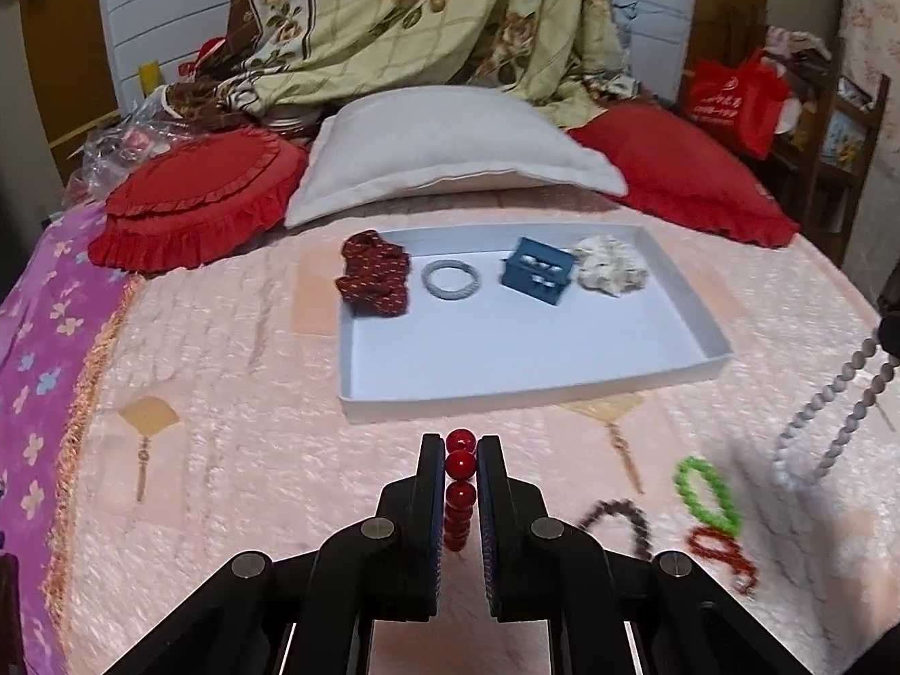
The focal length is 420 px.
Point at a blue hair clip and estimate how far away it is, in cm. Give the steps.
Location: (539, 271)
Edges: (508, 257), (570, 282)
Size in the image = √((570 − 508)² + (282 − 257)²) = 67 px
True size ≈ 6.4 cm
Depth = focal length × true size / size in the image = 420 × 6.4 / 67 = 40.1 cm
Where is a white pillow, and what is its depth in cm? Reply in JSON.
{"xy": [456, 151], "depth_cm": 45.8}
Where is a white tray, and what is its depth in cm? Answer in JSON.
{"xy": [700, 331], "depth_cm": 36.1}
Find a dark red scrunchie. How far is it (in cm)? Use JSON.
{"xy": [375, 273], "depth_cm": 35.6}
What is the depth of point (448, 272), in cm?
42.1
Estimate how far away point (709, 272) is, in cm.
44.7
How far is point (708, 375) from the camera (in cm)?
32.9
